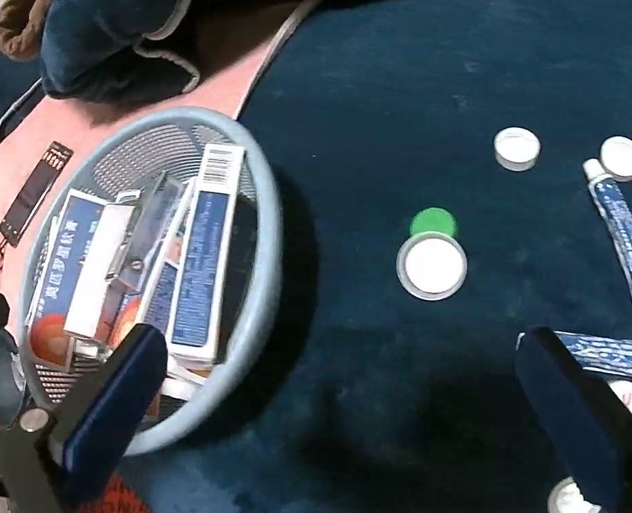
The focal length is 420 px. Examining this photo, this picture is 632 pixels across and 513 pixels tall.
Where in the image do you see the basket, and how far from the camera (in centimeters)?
(266,220), 21.6 centimeters

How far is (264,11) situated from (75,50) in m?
0.217

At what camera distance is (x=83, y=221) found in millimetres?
253

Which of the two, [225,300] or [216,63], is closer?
[225,300]

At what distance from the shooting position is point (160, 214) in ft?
0.803

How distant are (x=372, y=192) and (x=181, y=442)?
0.711 ft

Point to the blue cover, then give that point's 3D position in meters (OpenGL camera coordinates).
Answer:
(480,55), at (0.132, 0.161, -0.292)

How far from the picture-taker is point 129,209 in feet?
0.828

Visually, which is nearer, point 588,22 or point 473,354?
point 473,354

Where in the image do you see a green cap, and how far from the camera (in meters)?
[432, 223], 0.250 meters

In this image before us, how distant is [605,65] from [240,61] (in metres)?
0.342

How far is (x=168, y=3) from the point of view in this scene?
1.032ft

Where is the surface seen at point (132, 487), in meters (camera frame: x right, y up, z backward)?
(-0.140, -0.177, -0.264)

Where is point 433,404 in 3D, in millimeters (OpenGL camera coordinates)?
(62, -81, -212)

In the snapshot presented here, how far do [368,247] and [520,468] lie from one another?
0.527 feet

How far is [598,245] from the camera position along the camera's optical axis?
204mm

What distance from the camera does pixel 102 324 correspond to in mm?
228

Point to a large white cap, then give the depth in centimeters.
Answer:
(432, 266), 24.0 centimeters

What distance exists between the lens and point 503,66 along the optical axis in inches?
11.01

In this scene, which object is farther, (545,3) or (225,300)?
(545,3)

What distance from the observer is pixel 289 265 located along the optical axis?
0.280 metres
